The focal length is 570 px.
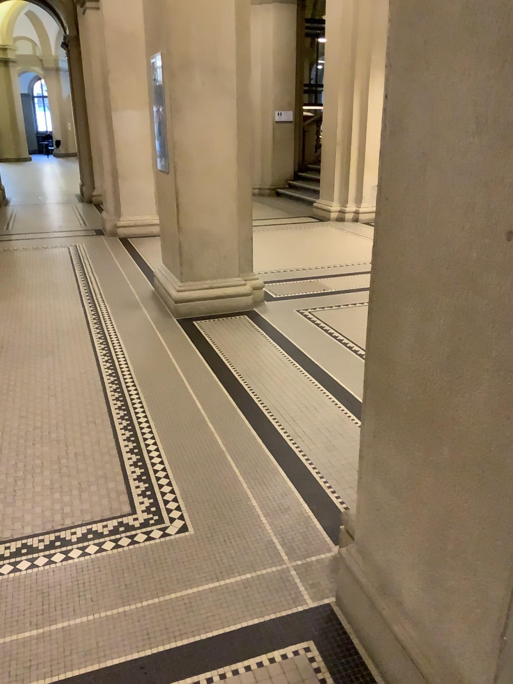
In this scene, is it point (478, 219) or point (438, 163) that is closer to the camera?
point (478, 219)

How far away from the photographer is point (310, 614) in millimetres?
1903

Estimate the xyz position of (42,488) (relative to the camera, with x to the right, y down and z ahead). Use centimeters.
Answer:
(-96, 70, 257)

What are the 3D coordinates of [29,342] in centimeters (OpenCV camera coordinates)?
(-170, 6, 426)

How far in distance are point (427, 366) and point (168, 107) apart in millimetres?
3780

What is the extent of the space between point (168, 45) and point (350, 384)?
290 cm

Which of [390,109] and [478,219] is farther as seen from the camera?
[390,109]

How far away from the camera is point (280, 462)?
9.10 feet

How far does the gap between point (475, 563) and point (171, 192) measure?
4028 millimetres

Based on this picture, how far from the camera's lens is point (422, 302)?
1331 millimetres

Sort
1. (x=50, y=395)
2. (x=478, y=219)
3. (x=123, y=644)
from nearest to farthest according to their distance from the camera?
1. (x=478, y=219)
2. (x=123, y=644)
3. (x=50, y=395)

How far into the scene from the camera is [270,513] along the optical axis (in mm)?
2410

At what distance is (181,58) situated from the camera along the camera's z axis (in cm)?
433

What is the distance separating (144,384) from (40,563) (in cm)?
157

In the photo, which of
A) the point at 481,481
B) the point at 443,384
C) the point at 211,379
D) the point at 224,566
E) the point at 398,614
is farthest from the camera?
the point at 211,379

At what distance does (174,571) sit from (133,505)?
0.45 meters

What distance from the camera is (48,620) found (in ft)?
6.21

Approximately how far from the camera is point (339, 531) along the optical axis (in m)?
2.17

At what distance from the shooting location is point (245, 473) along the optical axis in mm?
2691

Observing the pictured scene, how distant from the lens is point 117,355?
4.03m

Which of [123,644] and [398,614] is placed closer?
[398,614]

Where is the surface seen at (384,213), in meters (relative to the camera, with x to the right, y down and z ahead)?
(0.33, -0.31, 1.44)

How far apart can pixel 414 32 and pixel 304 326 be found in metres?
3.35
